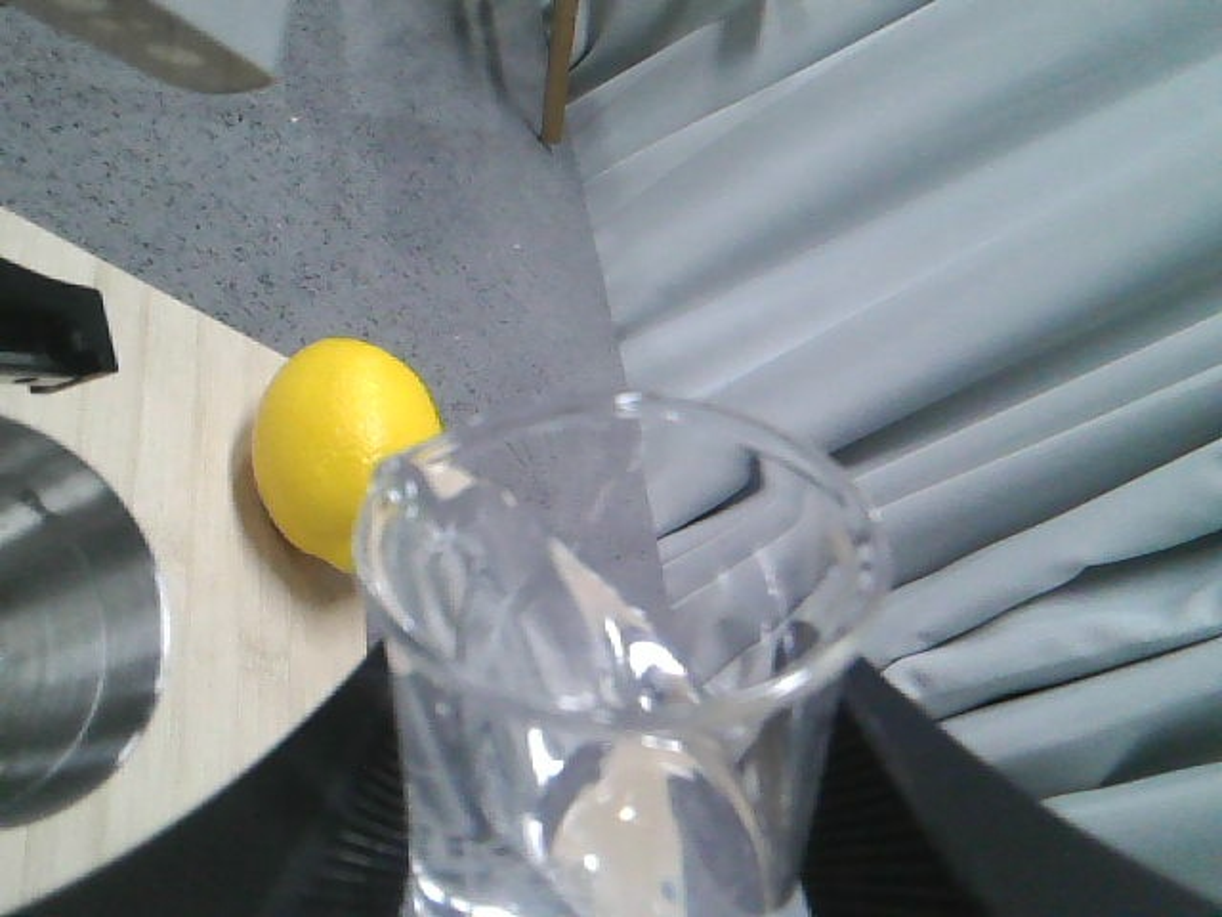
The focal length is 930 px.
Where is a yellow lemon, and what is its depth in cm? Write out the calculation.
Position in the image: (346, 449)
Edge pixels: (280, 529), (388, 351)
Apparent span = √((388 - 280)² + (529 - 351)²) = 208 px
Physical span ≈ 7.4 cm
Depth = focal length × physical span / apparent span = 930 × 7.4 / 208 = 33.1 cm
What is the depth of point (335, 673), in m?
0.33
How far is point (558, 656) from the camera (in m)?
0.10
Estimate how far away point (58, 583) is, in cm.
11.8
